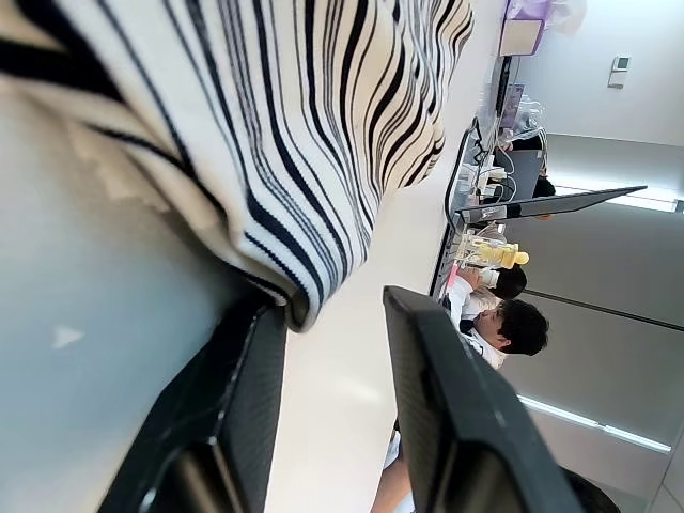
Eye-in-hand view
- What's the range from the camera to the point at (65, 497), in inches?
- about 2.3 inches
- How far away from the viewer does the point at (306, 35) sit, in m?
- about 0.073 metres
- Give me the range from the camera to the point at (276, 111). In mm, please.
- about 70 millimetres
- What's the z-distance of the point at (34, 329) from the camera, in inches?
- about 1.9 inches
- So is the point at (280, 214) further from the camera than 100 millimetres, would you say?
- no
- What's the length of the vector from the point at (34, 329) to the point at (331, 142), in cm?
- about 7.7 centimetres
